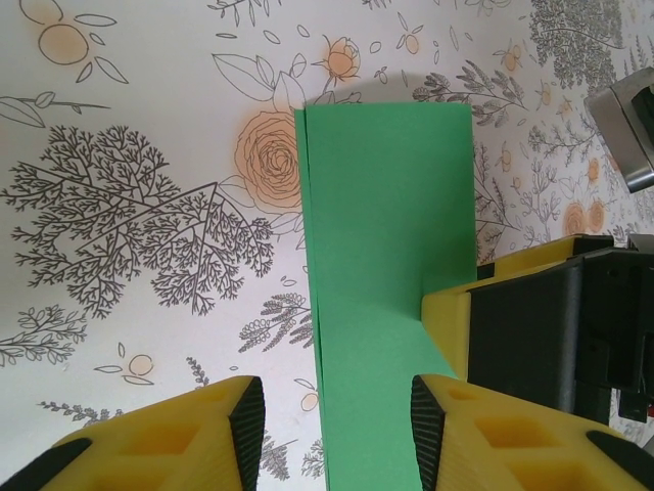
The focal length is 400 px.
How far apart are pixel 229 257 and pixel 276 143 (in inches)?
1.92

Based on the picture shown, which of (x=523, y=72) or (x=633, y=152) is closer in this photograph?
(x=633, y=152)

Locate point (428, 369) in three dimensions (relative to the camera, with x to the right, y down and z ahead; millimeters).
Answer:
(47, 59, 191)

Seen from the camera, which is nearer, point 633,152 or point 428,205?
point 633,152

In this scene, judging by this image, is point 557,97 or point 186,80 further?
point 557,97

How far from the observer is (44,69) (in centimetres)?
11.5

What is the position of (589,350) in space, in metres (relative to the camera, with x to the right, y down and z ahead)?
(0.086, 0.034, 0.131)

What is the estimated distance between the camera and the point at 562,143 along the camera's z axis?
29.4 centimetres

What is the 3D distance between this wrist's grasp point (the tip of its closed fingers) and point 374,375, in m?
0.094

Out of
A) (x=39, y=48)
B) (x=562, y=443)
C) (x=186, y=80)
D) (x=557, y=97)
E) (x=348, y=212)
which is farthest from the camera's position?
(x=557, y=97)

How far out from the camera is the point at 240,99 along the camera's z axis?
149 millimetres

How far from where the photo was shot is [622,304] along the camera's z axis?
0.126 meters

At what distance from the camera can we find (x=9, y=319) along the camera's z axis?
0.113 metres

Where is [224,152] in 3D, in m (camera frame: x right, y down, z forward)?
(-0.039, -0.034, 0.147)

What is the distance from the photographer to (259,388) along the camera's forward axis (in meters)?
0.088

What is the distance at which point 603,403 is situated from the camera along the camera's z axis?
0.130 m

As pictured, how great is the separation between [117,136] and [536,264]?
0.647 ft

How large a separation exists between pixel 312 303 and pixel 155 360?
0.065 meters

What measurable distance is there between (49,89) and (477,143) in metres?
0.207

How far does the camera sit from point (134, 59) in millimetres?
128

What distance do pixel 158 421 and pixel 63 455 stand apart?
0.015 meters

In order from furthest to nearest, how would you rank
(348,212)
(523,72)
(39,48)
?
(523,72), (348,212), (39,48)

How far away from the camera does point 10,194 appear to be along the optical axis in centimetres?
11.2

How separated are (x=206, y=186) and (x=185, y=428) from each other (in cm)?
9.2

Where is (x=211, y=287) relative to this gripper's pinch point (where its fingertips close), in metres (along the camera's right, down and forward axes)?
(-0.046, -0.019, 0.052)

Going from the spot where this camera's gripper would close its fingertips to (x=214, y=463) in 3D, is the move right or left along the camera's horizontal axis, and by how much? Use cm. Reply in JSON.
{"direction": "left", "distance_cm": 1.9}

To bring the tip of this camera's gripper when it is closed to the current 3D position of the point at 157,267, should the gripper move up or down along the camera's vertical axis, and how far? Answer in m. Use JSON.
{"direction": "up", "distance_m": 0.027}
